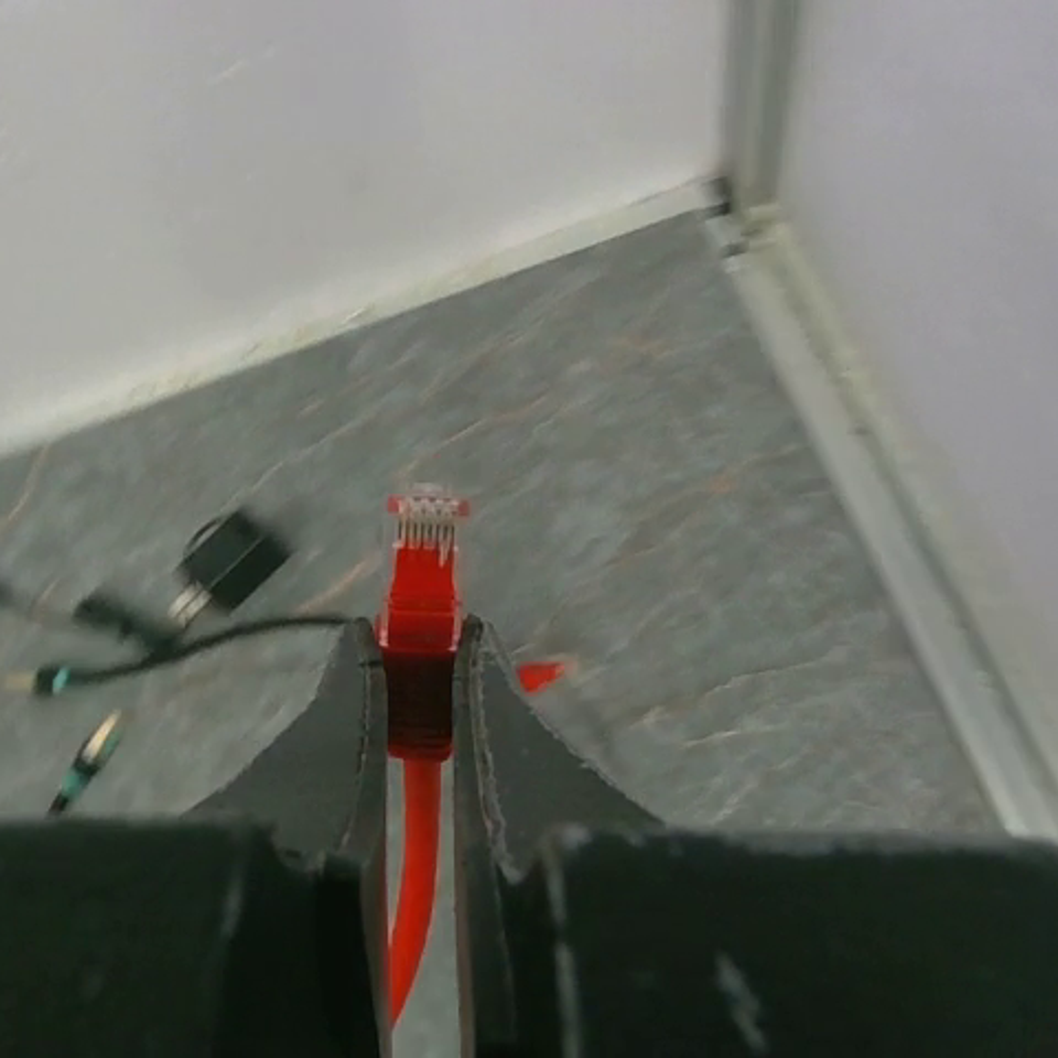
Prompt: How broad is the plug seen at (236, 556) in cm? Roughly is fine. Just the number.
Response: 4

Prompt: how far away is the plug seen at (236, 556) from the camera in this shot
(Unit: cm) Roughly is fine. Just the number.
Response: 50

